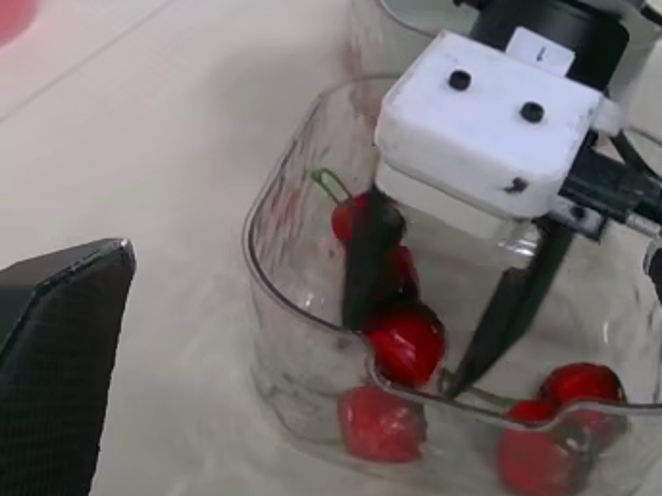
Question: From the spot at pixel (x=314, y=441), how far is the spot at pixel (x=102, y=202) in inches? Reply in plain English.
Answer: distance from the spot at pixel (x=314, y=441) to the spot at pixel (x=102, y=202) is roughly 6.3 in

Question: Estimate depth: the spot at pixel (x=472, y=102). I need it in inches. Reply in plain English.
Answer: The range from the camera to the spot at pixel (x=472, y=102) is 7.1 in.

Question: Which is nearer in depth, the spot at pixel (x=176, y=218) or the spot at pixel (x=470, y=450)? Reply in plain English.
Answer: Of the two, the spot at pixel (x=176, y=218) and the spot at pixel (x=470, y=450), the one nearest the camera is the spot at pixel (x=470, y=450).

